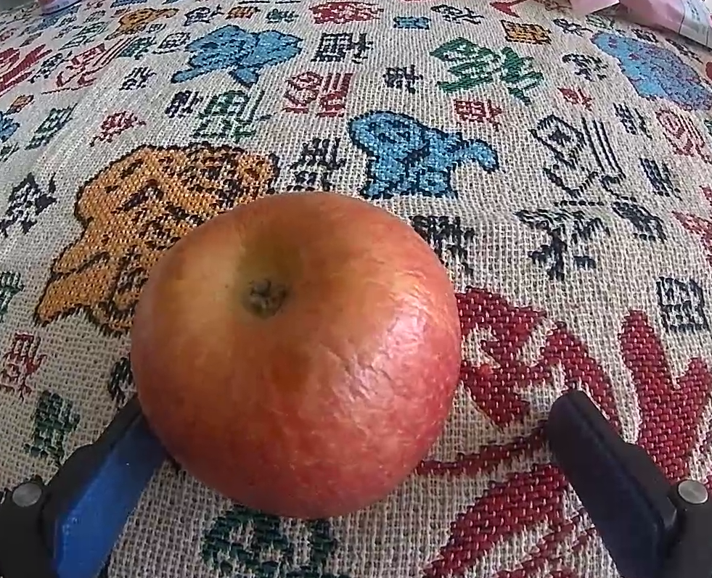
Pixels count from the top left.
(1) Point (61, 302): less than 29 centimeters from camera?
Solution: yes
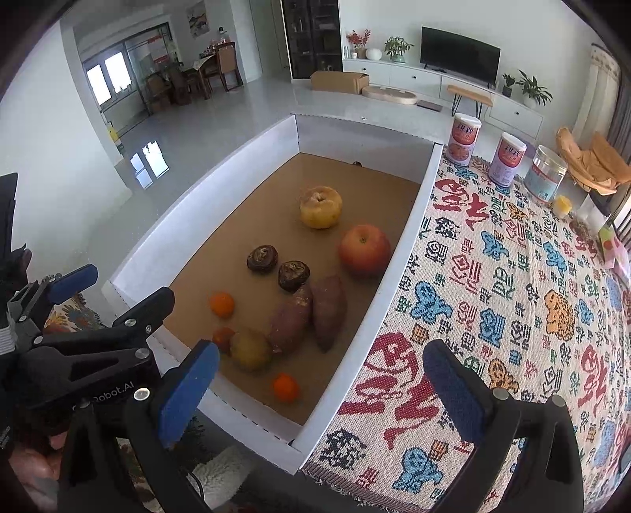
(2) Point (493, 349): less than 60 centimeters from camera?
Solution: yes
